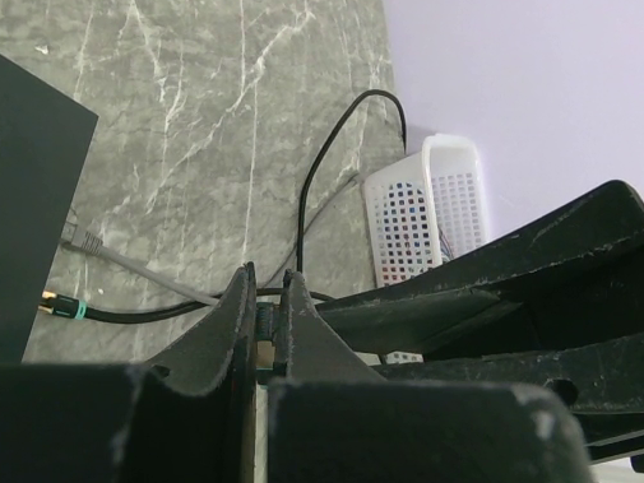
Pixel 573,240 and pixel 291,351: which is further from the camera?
pixel 573,240
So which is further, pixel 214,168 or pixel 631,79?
pixel 631,79
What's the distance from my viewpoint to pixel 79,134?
approximately 11.4 inches
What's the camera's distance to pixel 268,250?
approximately 19.0 inches
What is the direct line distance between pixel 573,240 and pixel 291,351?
approximately 4.5 inches
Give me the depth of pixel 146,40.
approximately 14.5 inches
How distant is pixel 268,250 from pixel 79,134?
approximately 8.9 inches
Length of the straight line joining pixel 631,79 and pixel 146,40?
approximately 25.0 inches
